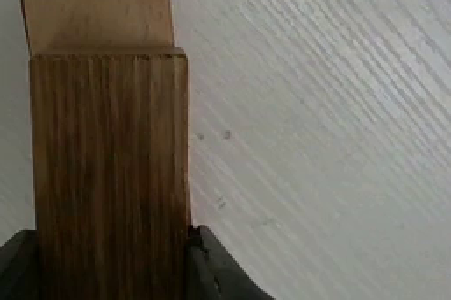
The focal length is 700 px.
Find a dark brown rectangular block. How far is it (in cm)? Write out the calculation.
Location: (107, 109)
Edge pixels: (35, 196), (186, 196)
Apparent size = 186 - 35 = 151 px
True size: about 2.9 cm
Depth = focal length * true size / apparent size = 700 * 2.9 / 151 = 13.4 cm
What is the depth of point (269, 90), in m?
0.173
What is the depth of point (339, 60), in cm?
17.1
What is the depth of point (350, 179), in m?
0.178
